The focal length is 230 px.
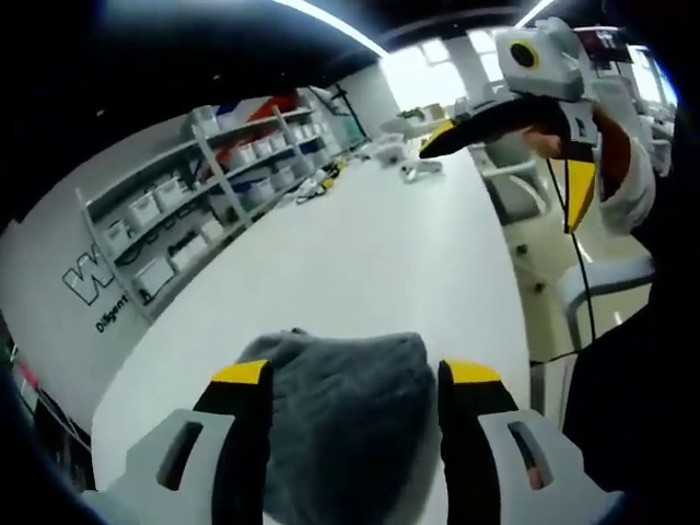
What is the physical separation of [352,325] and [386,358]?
113 mm

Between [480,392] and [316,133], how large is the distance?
471.9cm

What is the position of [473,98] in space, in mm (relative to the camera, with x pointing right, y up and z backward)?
(2874, 3943, -4036)

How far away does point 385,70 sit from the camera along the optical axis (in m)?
4.32

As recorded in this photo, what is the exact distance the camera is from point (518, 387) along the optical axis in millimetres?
123

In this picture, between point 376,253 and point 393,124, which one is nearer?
point 376,253

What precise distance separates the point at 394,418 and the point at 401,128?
2925 mm

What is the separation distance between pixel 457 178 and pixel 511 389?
503 millimetres

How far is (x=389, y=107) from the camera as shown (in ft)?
16.16

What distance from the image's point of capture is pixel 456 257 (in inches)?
11.19

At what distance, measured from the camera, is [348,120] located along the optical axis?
71.28 inches

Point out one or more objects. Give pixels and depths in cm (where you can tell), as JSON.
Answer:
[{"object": "white chair", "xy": [615, 275]}, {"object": "white table", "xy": [384, 252], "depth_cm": 37.6}, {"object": "folded grey towel", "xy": [341, 410], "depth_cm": 13.3}]

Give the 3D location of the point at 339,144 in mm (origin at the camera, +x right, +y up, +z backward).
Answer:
(-349, 2741, -4957)

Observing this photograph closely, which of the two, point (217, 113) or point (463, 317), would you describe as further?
point (217, 113)

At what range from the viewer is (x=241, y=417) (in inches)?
2.45

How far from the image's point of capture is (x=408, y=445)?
105mm

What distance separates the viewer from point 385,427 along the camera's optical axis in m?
0.11

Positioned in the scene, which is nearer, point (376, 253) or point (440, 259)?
point (440, 259)
